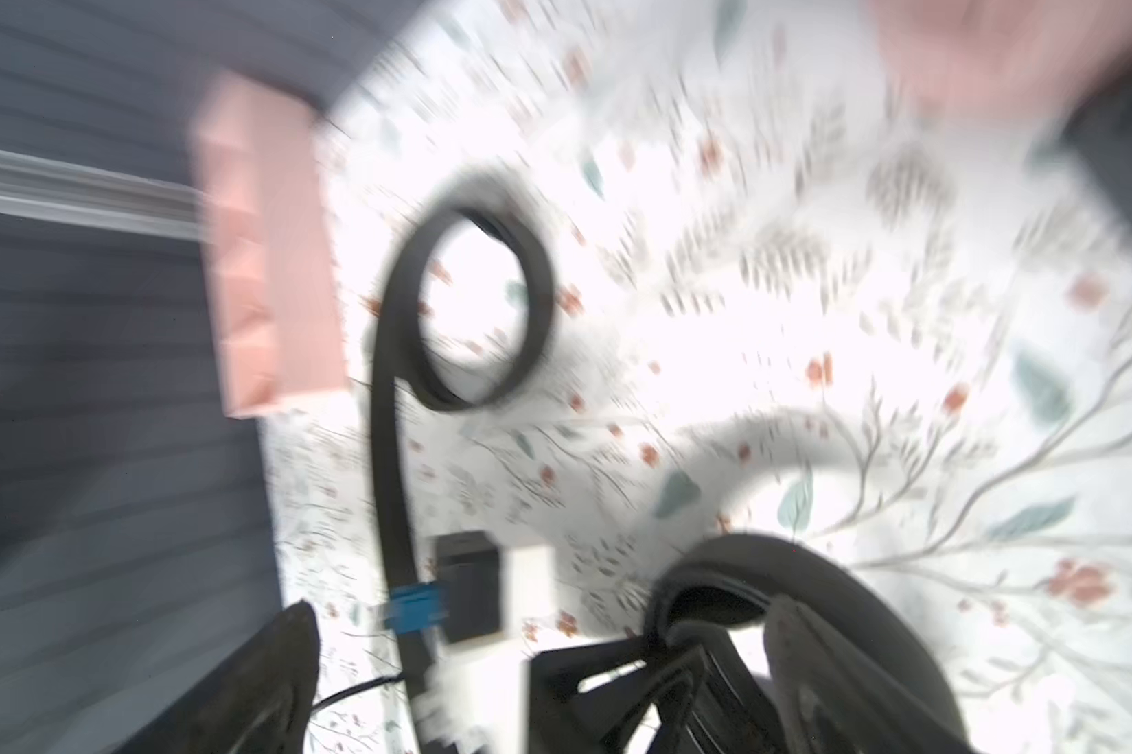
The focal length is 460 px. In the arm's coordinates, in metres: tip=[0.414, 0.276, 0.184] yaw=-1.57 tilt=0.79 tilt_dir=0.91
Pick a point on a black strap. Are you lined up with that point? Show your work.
Black strap: at (399, 339)
Where the gripper would land if lowered vertically: (770, 475)
Offset right in the picture ~ -0.279 m
Offset up in the picture ~ 0.068 m
Picture right, in the arm's axes = (cos(yaw), sin(yaw)) = (cos(-1.57), sin(-1.57)) = (0.001, -1.000)
Picture up, in the arm's axes = (-sin(yaw), cos(yaw)) = (1.000, 0.001)
Move = offset right * picture right + offset up * picture up = -0.279 * (0.001, -1.000) + 0.068 * (1.000, 0.001) = (0.068, 0.279) m
New position = tip + move = (0.414, 0.276) + (0.068, 0.279) = (0.482, 0.555) m
Distance to move = sqrt(0.068**2 + 0.279**2) = 0.287 m
Lined up (within 0.02 m)? 0.287 >= 0.02, so no
